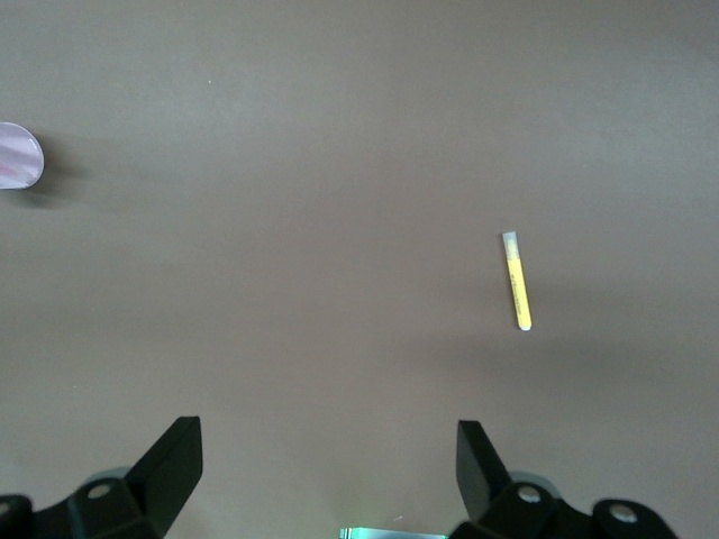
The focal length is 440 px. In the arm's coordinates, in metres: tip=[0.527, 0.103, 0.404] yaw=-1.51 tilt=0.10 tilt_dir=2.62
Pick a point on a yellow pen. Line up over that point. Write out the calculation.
Yellow pen: pixel (510, 236)
Where the gripper would land: (368, 254)
Gap right in the picture ≈ 0.180 m
Gap up in the picture ≈ 0.023 m
Picture right, in the arm's axes = (cos(yaw), sin(yaw)) = (cos(-1.51), sin(-1.51)) = (0.061, -0.998)
Picture up, in the arm's axes = (-sin(yaw), cos(yaw)) = (0.998, 0.061)
Move = gap right * picture right + gap up * picture up = 0.180 * (0.061, -0.998) + 0.023 * (0.998, 0.061) = (0.034, -0.178) m
Target = tip + move = (0.527, 0.103) + (0.034, -0.178) = (0.561, -0.075) m
Distance to move = sqrt(0.034^2 + (-0.178)^2) = 0.181 m
Lined up to begin with (within 0.02 m)? 0.181 >= 0.02, so no
